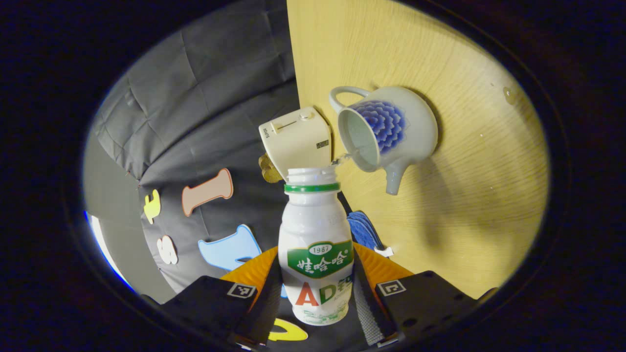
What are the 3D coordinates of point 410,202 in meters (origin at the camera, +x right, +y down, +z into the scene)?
(0.134, 0.037, 0.185)

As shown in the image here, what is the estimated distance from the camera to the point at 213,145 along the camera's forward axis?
52.6cm

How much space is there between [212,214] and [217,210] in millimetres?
33

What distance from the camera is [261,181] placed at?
57.1cm

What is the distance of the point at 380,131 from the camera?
0.088 m

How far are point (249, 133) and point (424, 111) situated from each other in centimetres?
54.3

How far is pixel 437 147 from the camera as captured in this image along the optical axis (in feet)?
0.346

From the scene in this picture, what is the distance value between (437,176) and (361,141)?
8.9 centimetres

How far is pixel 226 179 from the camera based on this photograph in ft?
1.875

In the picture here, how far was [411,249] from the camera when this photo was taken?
217mm

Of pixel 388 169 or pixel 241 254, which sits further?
pixel 241 254

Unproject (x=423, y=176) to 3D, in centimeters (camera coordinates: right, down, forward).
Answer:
(12.1, -0.3, 14.3)

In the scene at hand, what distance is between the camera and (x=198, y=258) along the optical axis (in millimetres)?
477

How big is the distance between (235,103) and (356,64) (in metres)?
0.496

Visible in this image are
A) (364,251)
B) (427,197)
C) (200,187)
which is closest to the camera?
(364,251)

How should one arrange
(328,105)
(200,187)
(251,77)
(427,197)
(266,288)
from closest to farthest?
1. (266,288)
2. (427,197)
3. (328,105)
4. (251,77)
5. (200,187)

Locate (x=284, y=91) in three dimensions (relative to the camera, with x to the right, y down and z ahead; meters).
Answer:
(-0.111, -0.375, 0.498)

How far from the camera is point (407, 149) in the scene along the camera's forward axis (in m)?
0.095

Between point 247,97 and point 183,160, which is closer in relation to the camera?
point 247,97

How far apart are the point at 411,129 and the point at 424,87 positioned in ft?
0.162

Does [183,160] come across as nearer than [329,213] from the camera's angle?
No

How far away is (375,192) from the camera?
289 mm

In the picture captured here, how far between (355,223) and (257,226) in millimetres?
342
